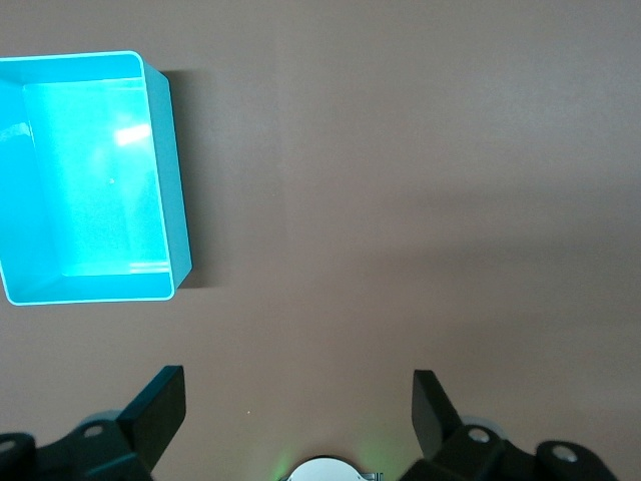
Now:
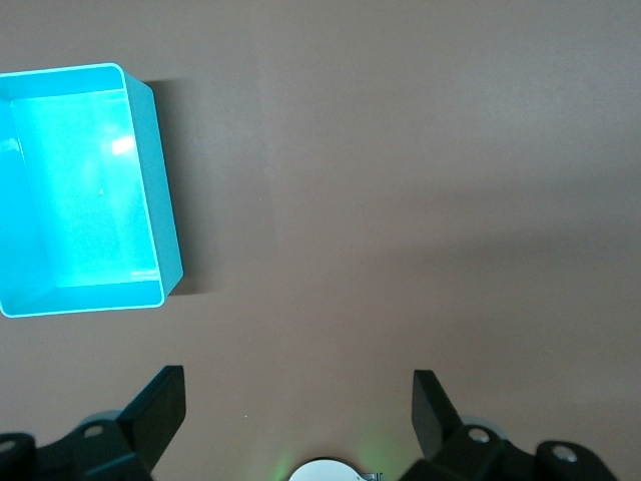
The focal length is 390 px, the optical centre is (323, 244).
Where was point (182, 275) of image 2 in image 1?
[191, 268]
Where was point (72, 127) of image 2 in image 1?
[85, 114]
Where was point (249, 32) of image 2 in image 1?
[269, 25]
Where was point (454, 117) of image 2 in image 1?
[471, 120]
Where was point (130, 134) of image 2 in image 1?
[145, 124]
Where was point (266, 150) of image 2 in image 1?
[281, 146]
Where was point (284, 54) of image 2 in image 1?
[304, 49]
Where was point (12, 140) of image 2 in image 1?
[23, 125]
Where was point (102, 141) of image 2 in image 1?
[115, 130]
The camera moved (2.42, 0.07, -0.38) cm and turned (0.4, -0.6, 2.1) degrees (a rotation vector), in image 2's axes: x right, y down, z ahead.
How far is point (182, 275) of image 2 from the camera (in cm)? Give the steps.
In image 1: (191, 268)
Lens distortion: small
Without the rotation = (191, 268) rotated by (-0.4, 0.6, -2.1) degrees = (196, 275)
Parallax in x = 196 - 182 = 14 px
Pixels from centre = 196 - 323 = -127 px
Depth = (focal length · move right - pixels from centre · move ahead) / parallax = (390 · 2.42 - (-127) · (-0.38)) / 14 = (943.8 - 48.26) / 14 = 895.54 / 14 = 64.0 cm
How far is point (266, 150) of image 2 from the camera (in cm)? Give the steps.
In image 1: (281, 146)
Lens distortion: small
Without the rotation = (281, 146) rotated by (-0.4, 0.6, -2.1) degrees = (282, 151)
Parallax in x = 282 - 266 = 16 px
Pixels from centre = 282 - 323 = -41 px
Depth = (focal length · move right - pixels from centre · move ahead) / parallax = (390 · 2.42 - (-41) · (-0.38)) / 16 = (943.8 - 15.58) / 16 = 928.22 / 16 = 58.0 cm
